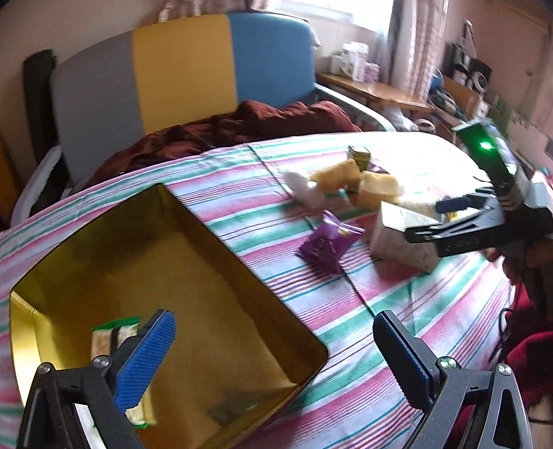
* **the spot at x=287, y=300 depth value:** 23 cm
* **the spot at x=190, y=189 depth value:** 35 cm
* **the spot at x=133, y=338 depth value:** 8 cm
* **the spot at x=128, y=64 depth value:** 59 cm
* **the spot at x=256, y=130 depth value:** 69 cm
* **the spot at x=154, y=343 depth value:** 8 cm
